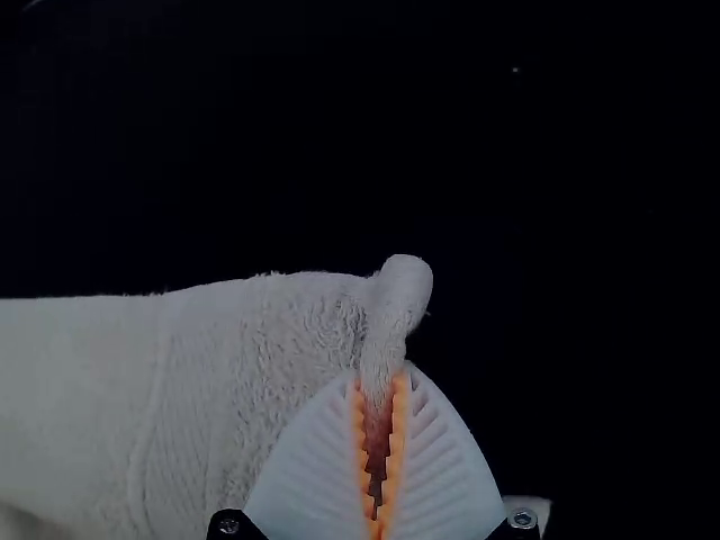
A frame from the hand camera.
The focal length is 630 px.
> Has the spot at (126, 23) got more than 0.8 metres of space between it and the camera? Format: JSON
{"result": false}
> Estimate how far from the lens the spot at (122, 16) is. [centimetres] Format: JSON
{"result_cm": 47.0}
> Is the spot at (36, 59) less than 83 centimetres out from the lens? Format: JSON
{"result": true}
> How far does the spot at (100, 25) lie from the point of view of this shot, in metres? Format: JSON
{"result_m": 0.479}
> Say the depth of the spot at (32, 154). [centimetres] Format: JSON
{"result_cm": 39.5}
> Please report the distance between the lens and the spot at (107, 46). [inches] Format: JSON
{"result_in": 17.4}
